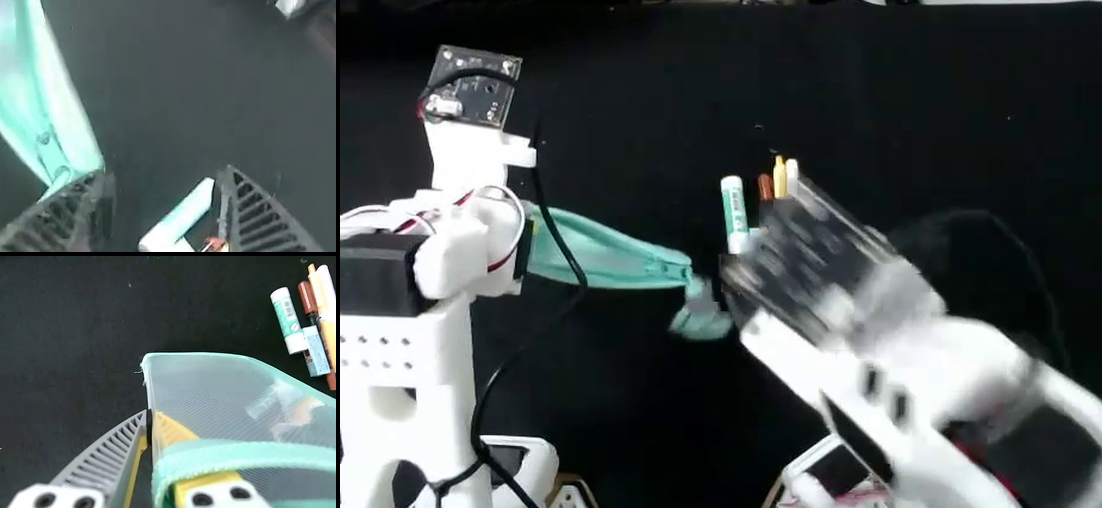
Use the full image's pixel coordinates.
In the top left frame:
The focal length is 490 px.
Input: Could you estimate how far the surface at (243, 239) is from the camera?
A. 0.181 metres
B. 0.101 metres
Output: B.
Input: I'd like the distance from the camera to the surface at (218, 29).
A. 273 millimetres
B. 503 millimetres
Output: B.
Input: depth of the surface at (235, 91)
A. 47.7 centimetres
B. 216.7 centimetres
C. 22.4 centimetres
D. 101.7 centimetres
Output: A.
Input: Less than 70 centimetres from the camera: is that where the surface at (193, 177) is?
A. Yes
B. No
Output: A.
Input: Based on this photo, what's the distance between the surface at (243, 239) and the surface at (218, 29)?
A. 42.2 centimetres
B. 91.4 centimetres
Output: A.
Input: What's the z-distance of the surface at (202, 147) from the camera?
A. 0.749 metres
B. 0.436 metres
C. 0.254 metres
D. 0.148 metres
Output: B.
